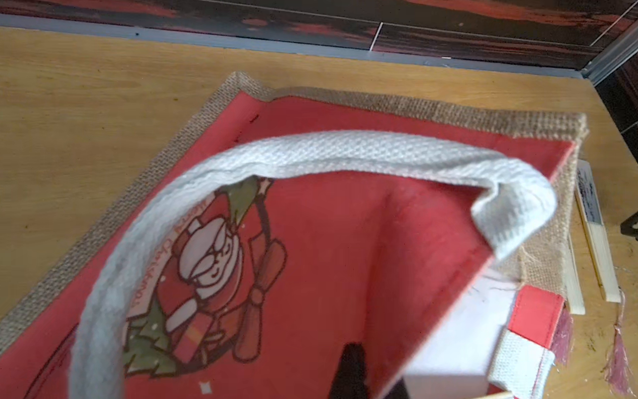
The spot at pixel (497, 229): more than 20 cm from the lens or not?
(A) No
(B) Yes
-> A
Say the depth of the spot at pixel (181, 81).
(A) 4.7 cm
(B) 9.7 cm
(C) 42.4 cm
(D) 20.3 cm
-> C
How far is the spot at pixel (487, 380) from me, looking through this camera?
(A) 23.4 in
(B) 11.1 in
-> B
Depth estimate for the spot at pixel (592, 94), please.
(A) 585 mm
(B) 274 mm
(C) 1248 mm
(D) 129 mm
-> A
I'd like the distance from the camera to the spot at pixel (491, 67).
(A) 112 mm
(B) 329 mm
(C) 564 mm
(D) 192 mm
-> C
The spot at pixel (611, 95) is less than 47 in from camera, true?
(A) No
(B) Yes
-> B
